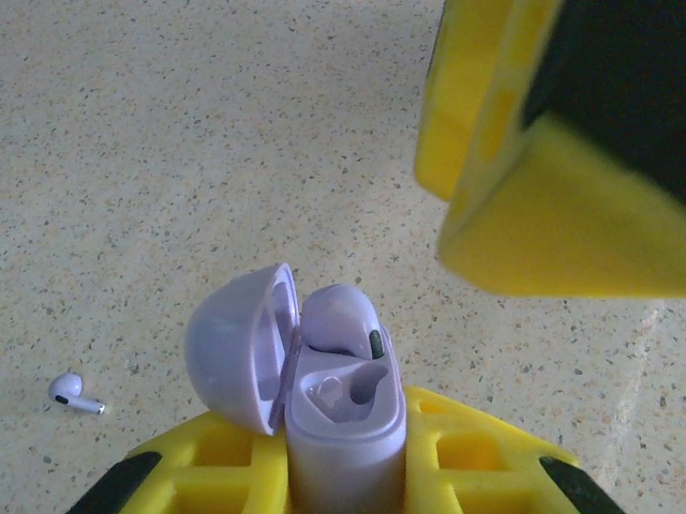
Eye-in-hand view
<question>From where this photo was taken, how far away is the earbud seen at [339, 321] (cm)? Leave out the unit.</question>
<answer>8.5</answer>
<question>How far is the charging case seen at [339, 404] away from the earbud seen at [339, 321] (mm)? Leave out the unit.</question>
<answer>17</answer>
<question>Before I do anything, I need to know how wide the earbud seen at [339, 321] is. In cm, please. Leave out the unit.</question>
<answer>1.6</answer>
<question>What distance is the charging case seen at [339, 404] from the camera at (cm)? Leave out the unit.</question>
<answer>7.4</answer>
